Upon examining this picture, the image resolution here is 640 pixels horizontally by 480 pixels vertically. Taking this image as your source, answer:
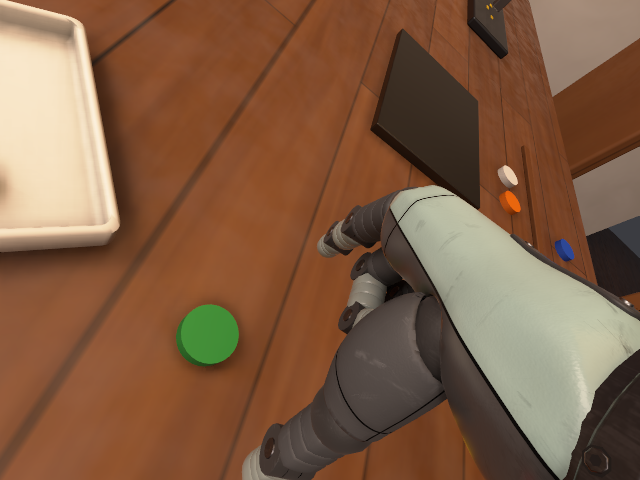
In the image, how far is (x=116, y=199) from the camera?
24.5 centimetres

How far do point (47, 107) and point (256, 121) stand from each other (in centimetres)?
15.8

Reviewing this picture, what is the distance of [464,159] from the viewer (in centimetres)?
52.8

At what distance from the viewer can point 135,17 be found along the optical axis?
31.6 centimetres

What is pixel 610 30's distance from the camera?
1.796 meters

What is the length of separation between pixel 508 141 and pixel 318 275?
1.818 feet

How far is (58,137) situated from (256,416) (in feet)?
0.689

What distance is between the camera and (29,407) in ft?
0.594

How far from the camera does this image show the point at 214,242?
272mm

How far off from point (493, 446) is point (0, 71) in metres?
0.308

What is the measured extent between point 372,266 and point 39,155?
0.203 meters

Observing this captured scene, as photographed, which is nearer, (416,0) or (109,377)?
(109,377)

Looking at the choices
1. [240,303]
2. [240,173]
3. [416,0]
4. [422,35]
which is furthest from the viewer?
[416,0]

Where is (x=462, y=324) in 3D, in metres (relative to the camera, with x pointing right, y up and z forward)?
(0.031, -0.018, 0.083)

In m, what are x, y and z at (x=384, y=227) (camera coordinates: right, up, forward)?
(0.022, 0.004, 0.134)

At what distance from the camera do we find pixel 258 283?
279 millimetres

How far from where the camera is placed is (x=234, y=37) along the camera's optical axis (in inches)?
14.86

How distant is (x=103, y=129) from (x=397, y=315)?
0.738 feet

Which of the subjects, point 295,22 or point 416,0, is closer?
point 295,22

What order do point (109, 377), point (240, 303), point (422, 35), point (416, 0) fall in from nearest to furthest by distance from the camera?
point (109, 377) → point (240, 303) → point (422, 35) → point (416, 0)

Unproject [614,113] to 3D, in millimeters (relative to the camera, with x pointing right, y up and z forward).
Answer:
(835, 359, 1089)

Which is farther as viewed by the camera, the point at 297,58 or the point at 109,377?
the point at 297,58

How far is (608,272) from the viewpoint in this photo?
2920 millimetres
